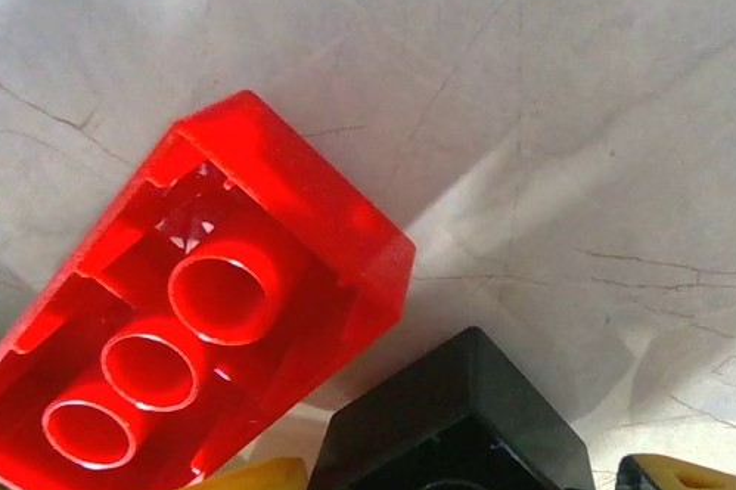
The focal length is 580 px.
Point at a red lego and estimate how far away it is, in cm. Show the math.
Pixel: (273, 288)
Edges: (81, 244), (270, 423)
Apparent size = √((270 − 81)² + (423 − 244)²) = 260 px
Real size ≈ 3.2 cm
Distance from the camera = focal length × real size / apparent size = 580 × 3.2 / 260 = 7.1 cm
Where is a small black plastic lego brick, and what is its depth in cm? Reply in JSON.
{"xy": [453, 474], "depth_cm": 8.0}
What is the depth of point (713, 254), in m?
0.087
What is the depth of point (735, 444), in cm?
10.4
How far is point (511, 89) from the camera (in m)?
0.078
